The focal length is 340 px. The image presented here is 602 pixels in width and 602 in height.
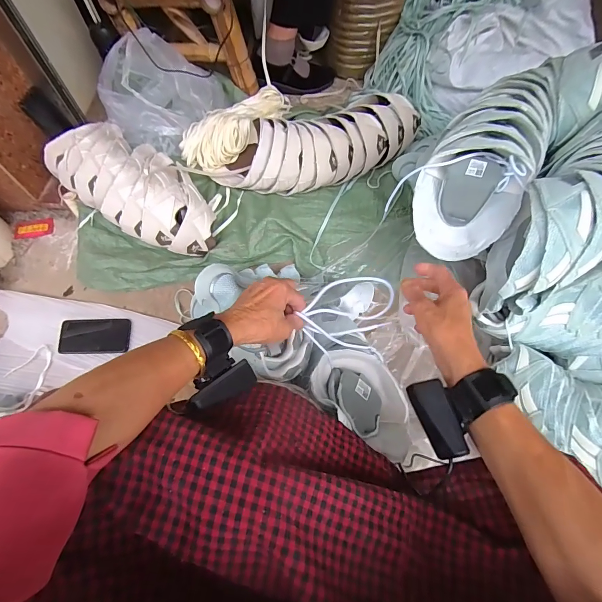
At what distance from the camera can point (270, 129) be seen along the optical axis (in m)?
0.714

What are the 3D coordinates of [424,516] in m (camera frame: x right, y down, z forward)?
(0.119, 0.208, 0.326)

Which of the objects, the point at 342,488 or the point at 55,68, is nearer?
the point at 342,488

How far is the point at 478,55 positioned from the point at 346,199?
0.482 metres

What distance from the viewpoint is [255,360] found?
45.7cm

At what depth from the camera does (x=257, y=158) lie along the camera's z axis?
720 mm

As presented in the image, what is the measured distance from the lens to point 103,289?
0.766m

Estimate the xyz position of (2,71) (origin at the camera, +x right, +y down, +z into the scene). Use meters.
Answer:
(-0.631, -0.485, 0.716)

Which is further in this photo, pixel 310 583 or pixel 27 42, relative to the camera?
pixel 27 42

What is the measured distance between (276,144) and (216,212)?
0.203m

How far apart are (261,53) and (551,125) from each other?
0.708 m

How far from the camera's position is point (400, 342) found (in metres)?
0.685

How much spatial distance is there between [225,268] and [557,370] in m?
0.551

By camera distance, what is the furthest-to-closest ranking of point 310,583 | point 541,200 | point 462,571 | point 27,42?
point 27,42, point 541,200, point 462,571, point 310,583

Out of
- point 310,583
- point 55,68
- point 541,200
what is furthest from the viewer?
point 55,68

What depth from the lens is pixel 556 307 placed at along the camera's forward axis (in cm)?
57.4

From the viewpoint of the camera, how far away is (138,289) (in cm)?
76.8

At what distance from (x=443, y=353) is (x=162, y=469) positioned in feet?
0.921

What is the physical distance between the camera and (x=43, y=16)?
76.3 centimetres

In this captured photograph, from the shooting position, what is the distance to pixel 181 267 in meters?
0.744

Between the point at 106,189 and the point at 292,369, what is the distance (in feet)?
1.800

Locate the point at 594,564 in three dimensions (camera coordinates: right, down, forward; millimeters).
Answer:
(191, 172, 220)

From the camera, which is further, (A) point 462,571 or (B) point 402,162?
(B) point 402,162
